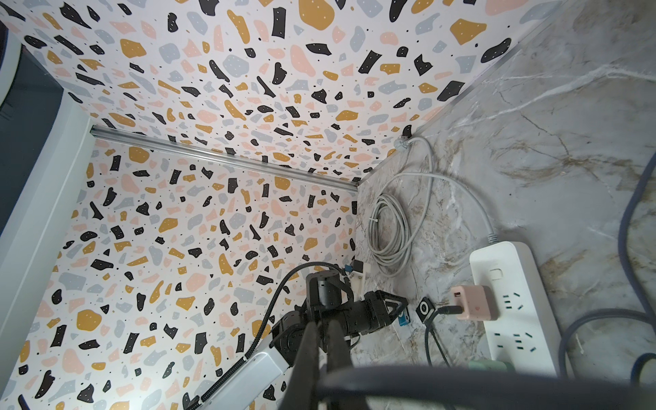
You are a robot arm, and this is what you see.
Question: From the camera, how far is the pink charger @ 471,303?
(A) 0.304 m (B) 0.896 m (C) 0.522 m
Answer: A

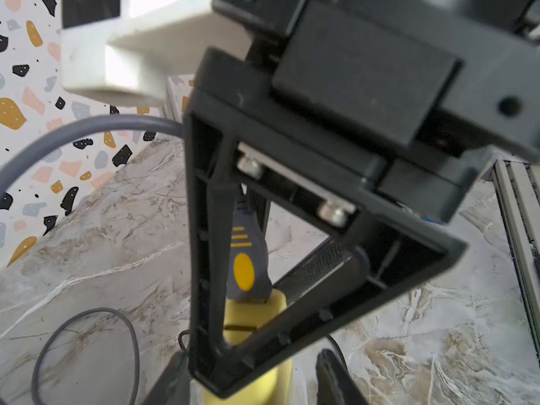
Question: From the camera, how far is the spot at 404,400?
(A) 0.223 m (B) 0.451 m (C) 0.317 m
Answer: C

